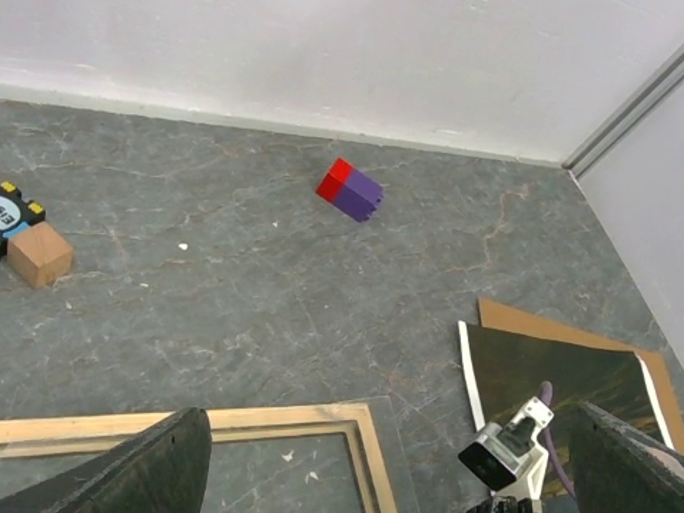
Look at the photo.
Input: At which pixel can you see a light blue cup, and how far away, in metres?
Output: No light blue cup in this image.
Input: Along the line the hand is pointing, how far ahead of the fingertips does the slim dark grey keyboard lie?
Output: Not in frame.
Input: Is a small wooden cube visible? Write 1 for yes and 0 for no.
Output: 1
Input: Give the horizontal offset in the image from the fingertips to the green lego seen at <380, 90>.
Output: Not visible.
